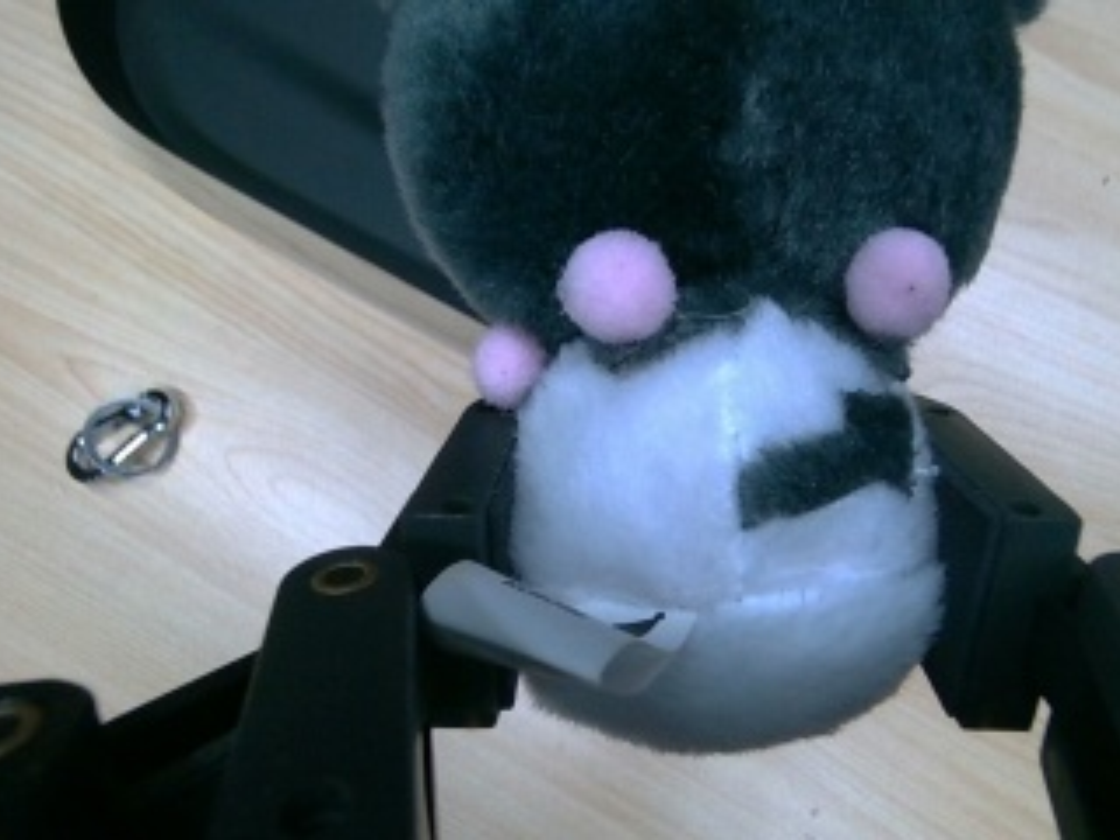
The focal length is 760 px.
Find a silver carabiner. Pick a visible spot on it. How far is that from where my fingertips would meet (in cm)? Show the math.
Where the fingertips would meet: at (702, 464), depth ~ 11.2 cm
Silver carabiner: at (127, 446), depth ~ 29.1 cm
Ahead = object depth - fingertip depth = 29.1 - 11.2 = 17.9 cm
Right of the fingertips ~ -20.7 cm
Down from the fingertips ~ 0.4 cm
Distance = sqrt(ahead**2 + right**2 + down**2) = sqrt(17.9**2 + (-20.7)**2 + 0.4**2) = 27.4 cm
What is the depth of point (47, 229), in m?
0.303
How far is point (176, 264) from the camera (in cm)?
29.9
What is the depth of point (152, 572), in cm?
29.4
